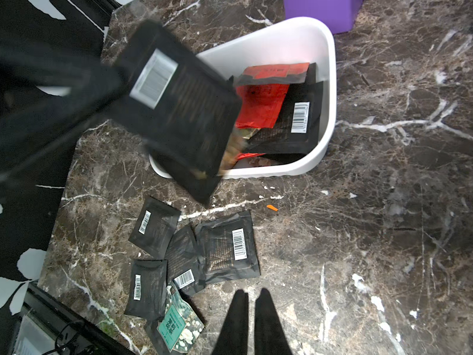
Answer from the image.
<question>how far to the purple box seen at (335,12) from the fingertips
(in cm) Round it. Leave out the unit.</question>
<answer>30</answer>
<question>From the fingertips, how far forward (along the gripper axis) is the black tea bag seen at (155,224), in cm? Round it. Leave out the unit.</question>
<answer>20</answer>
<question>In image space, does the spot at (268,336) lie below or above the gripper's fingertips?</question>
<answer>below</answer>
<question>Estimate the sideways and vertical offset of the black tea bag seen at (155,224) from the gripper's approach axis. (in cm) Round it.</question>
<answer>left 16 and down 12</answer>
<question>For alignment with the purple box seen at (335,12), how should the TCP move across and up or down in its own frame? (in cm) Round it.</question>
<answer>right 10 and up 15</answer>
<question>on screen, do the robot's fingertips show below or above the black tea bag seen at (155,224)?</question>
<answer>below</answer>
